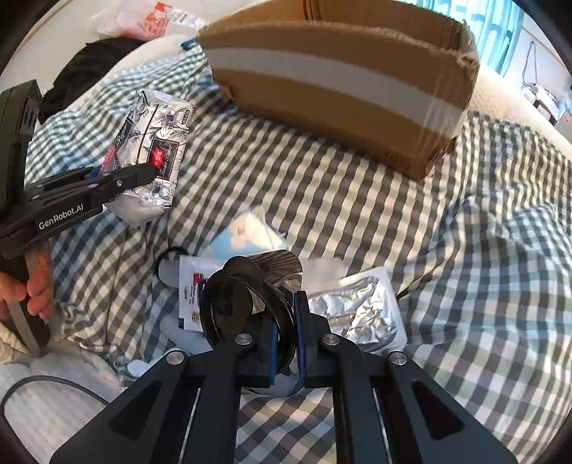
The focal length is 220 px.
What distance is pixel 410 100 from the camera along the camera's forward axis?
0.144 m

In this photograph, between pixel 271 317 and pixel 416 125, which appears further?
pixel 416 125

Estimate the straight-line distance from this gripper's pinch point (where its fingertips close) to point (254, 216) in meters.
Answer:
0.115

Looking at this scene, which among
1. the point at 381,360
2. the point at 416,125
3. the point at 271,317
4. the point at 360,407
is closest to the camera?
the point at 360,407

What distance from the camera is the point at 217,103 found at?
1.012 ft

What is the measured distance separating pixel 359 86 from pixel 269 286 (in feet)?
0.630

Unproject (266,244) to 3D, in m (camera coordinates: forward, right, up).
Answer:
(0.208, -0.018, -0.004)

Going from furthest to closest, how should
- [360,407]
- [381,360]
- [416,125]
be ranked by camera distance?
[416,125], [381,360], [360,407]

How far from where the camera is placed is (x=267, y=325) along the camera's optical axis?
0.087 m

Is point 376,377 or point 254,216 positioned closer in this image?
point 376,377

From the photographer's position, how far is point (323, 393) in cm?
14.7

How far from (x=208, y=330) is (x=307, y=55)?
0.787ft

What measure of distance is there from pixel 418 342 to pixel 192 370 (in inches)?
8.11

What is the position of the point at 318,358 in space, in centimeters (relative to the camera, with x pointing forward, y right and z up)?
(6.8, 1.1, -4.1)

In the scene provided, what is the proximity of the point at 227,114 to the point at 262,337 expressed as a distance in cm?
33.2

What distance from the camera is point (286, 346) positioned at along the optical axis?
3.79 inches

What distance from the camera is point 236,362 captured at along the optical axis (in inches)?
2.49

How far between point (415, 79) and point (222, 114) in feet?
0.927

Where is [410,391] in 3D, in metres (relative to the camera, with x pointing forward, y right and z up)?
(0.045, 0.036, -0.044)

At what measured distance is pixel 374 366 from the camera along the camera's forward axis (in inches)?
2.47

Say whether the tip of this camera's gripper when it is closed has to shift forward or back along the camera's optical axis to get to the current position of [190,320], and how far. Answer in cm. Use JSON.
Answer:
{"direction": "forward", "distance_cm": 6.8}

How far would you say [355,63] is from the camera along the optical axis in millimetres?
137

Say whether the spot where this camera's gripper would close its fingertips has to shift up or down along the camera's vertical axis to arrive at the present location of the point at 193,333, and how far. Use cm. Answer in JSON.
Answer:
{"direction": "down", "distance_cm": 5.7}

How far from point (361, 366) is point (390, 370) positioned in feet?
0.034

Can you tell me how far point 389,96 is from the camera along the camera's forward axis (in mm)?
154

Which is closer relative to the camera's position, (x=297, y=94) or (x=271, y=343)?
(x=271, y=343)

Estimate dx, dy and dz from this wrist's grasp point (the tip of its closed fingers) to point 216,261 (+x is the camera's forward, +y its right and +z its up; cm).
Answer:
(7.5, -6.8, 1.6)
